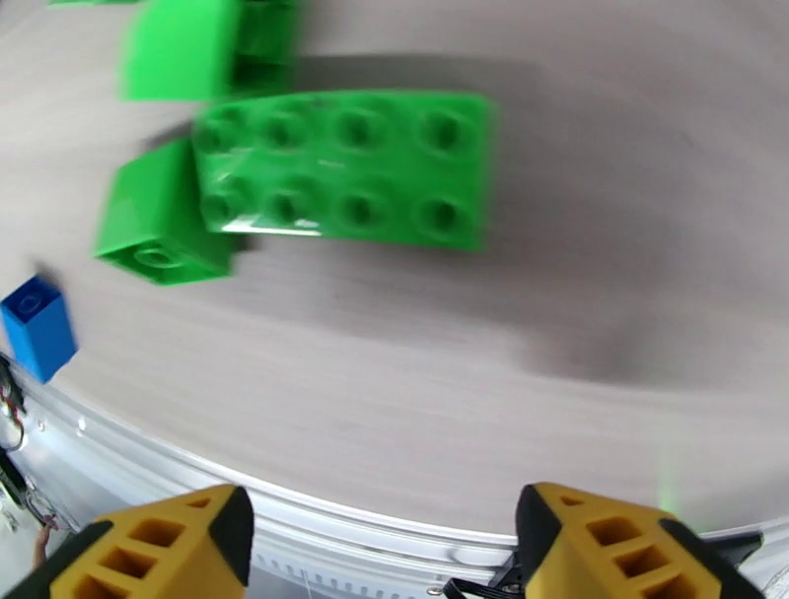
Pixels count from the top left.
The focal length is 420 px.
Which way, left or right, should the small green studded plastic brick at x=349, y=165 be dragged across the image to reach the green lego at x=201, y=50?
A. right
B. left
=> B.
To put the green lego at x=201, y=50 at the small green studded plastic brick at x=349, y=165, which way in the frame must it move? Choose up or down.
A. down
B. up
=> A.
